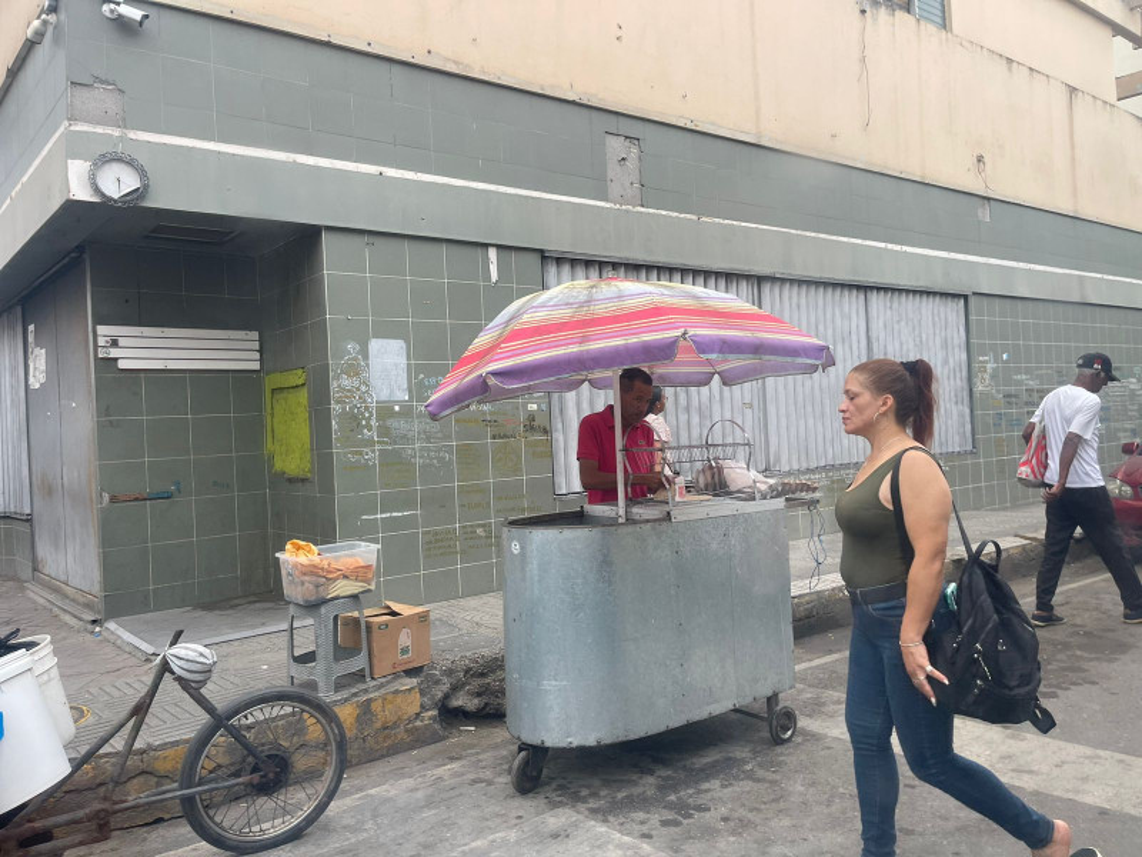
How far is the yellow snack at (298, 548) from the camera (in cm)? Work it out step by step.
Edges: (283, 550), (318, 550)
True size ≈ 19.8 cm
Size in pixels = 318 - 283 = 35 px
Focal length ≈ 860 px
Distance = focal length × true size / size in pixels = 860 × 19.8 / 35 = 486.5 cm
